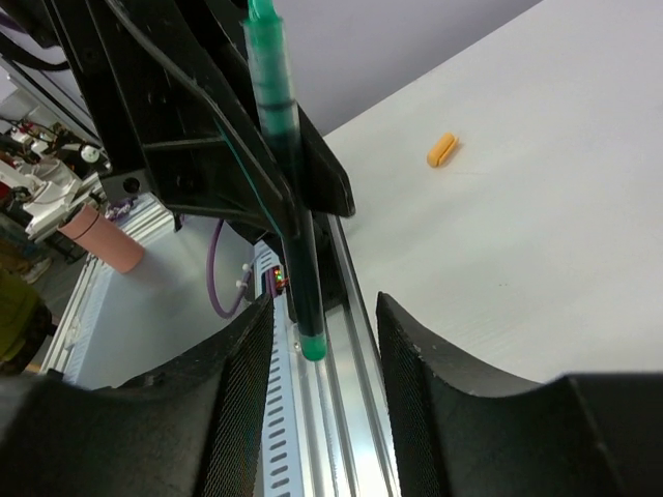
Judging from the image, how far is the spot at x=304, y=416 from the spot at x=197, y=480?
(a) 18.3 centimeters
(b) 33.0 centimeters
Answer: b
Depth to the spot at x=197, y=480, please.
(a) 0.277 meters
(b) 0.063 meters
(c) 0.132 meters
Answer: b
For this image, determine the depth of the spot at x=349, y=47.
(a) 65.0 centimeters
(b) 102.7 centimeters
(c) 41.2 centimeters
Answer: a
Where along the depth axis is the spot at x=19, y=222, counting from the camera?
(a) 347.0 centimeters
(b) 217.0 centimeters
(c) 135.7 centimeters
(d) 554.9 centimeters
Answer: a
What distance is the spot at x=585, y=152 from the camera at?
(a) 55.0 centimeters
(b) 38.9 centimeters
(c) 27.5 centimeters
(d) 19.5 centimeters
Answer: b
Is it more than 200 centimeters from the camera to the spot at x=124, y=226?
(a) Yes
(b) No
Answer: b
